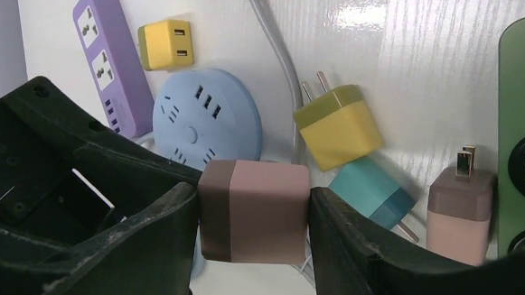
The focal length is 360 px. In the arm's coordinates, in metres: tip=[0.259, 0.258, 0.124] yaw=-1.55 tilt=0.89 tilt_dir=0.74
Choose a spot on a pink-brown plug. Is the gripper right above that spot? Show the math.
Pink-brown plug: at (253, 224)
Spot straight below the gripper: (253, 191)
Gap right in the picture ≈ 0.007 m
Gap up in the picture ≈ -0.009 m
Picture right, in the arm's axes = (cos(yaw), sin(yaw)) = (cos(-1.55), sin(-1.55)) = (0.021, -1.000)
Picture up, in the arm's axes = (-sin(yaw), cos(yaw)) = (1.000, 0.021)
Move = gap right × picture right + gap up × picture up = 0.007 × (0.021, -1.000) + (-0.009) × (1.000, 0.021) = (-0.009, -0.007) m
New position = tip + move = (0.259, 0.258) + (-0.009, -0.007) = (0.250, 0.251) m
Length of the move = √((-0.009)² + (-0.007)²) = 0.011 m
Lined up (within 0.02 m)? 0.011 < 0.02, so yes
